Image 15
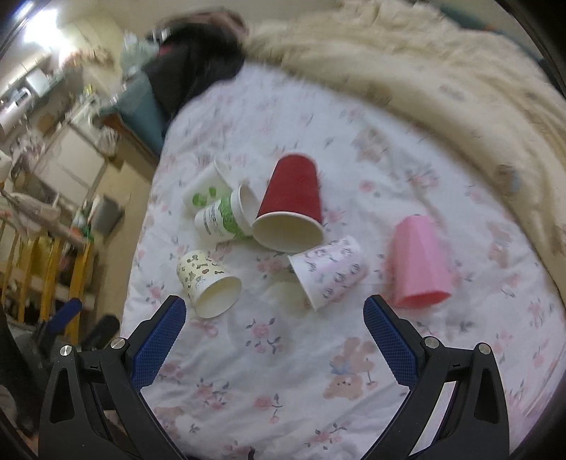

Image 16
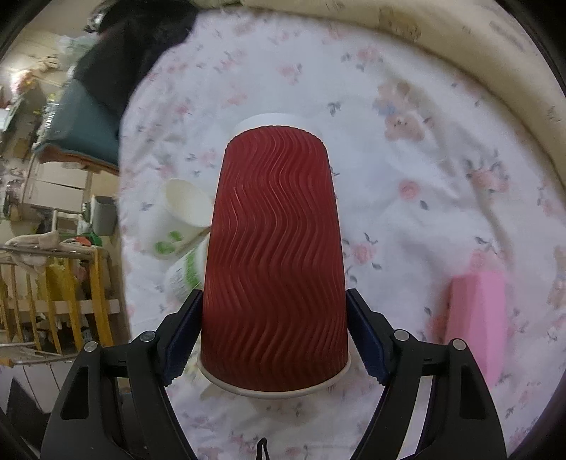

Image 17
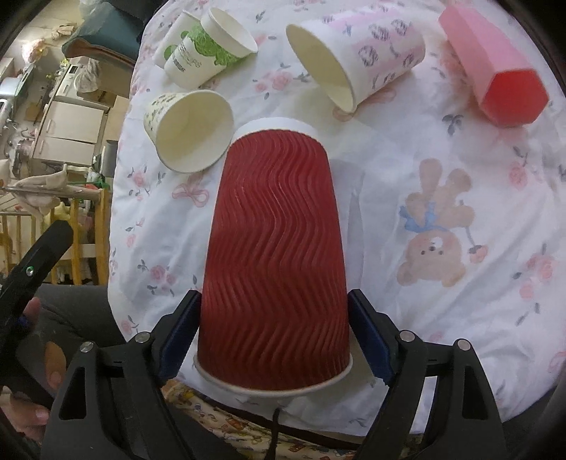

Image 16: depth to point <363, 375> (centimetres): 16.4
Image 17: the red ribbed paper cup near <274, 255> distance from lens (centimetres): 8.5
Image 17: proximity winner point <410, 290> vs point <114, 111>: point <410, 290>
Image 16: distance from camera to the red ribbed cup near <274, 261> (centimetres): 8.4
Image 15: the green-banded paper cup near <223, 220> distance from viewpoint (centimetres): 27.5
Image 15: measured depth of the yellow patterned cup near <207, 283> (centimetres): 23.2
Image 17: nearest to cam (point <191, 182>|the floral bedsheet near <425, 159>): floral bedsheet near <425, 159>
